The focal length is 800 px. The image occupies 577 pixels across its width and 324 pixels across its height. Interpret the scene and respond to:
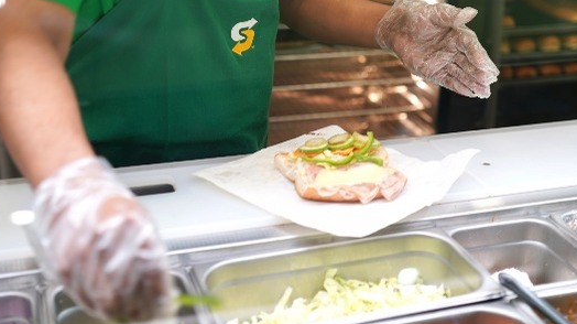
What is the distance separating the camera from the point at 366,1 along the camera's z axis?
193 cm

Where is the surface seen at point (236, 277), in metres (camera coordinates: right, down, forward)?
(-0.09, 0.19, 1.31)

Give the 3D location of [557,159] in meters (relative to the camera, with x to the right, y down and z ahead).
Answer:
(0.58, -0.01, 1.68)

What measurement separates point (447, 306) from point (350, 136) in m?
0.53

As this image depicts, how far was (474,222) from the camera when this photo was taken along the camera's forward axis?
1.47 meters

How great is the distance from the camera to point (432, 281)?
4.44 ft

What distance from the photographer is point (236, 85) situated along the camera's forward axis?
172 cm

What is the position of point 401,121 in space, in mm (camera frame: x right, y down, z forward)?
(489, -174, 3429)

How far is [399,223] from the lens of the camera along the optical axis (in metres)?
1.44

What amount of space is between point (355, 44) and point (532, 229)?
71 cm

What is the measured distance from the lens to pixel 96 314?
0.91 metres

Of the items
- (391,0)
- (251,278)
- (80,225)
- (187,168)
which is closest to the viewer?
(80,225)

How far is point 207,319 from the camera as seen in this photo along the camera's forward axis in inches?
44.5

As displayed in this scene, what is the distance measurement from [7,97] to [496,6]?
2562 mm

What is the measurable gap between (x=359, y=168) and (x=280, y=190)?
0.52ft

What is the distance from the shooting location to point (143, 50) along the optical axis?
5.14 feet

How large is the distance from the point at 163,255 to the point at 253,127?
3.26 feet

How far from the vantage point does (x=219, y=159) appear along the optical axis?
1698 millimetres

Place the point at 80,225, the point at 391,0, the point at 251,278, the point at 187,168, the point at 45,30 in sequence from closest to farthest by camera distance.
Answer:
the point at 80,225 < the point at 45,30 < the point at 251,278 < the point at 187,168 < the point at 391,0

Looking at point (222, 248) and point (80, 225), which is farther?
point (222, 248)

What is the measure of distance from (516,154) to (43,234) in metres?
1.14

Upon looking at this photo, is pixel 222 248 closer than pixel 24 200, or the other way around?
pixel 24 200

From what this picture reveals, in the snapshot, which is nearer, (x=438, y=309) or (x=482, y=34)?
(x=438, y=309)
